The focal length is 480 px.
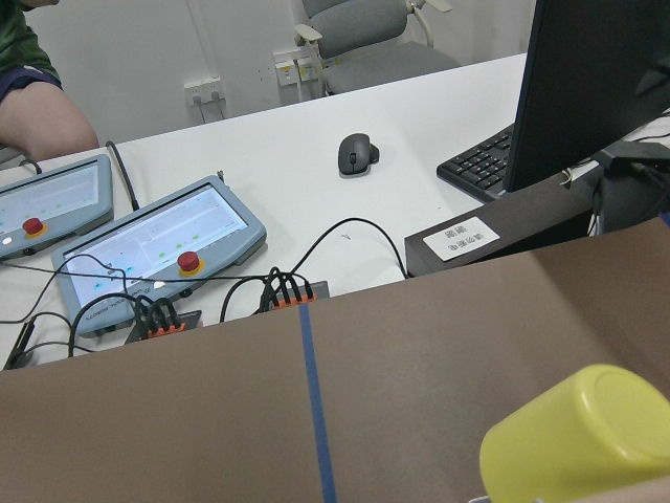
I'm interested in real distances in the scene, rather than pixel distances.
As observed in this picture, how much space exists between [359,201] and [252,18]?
5.419 ft

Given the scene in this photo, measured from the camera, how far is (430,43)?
204.0 centimetres

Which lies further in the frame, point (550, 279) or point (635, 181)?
point (635, 181)

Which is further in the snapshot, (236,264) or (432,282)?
(236,264)

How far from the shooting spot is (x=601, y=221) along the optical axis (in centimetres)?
64.1

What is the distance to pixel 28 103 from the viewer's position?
3.852 ft

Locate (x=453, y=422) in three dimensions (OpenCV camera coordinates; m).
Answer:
(0.096, 0.141, 0.396)

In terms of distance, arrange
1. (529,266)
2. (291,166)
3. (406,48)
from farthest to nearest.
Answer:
(406,48)
(291,166)
(529,266)

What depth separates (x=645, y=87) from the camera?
1.818ft

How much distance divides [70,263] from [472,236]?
1.972ft

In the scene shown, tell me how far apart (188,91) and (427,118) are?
1606mm

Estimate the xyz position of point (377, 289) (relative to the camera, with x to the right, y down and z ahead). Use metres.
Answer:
(0.044, 0.042, 0.513)

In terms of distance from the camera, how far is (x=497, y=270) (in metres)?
0.506

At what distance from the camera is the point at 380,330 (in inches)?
18.66

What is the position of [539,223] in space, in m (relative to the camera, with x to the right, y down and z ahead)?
(0.252, -0.032, 0.600)

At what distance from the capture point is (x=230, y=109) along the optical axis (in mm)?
2354

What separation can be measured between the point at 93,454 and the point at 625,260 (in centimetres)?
53.8

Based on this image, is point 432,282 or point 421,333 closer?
point 421,333

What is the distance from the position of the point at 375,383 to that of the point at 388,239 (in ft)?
1.006

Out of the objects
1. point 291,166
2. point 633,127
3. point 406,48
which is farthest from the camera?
point 406,48

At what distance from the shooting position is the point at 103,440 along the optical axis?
1.423 ft

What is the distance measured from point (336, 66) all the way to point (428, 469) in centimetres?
186.2

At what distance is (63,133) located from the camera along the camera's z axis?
1.150 metres
